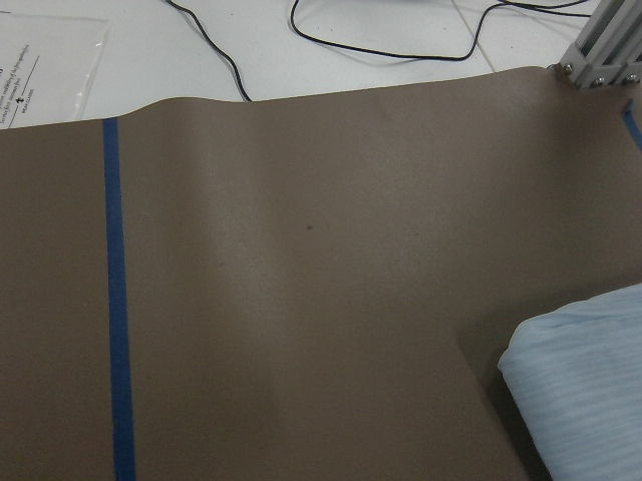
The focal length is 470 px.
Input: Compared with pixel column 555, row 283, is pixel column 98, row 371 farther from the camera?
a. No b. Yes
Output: a
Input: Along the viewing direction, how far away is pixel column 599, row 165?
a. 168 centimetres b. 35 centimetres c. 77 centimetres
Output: b
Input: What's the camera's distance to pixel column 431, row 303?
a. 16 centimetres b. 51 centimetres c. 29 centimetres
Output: c
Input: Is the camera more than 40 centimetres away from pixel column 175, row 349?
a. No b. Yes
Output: a
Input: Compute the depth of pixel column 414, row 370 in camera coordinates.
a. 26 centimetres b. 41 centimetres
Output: a
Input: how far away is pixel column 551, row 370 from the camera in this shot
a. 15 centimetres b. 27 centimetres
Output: b
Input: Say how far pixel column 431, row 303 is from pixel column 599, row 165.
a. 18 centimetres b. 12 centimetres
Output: a
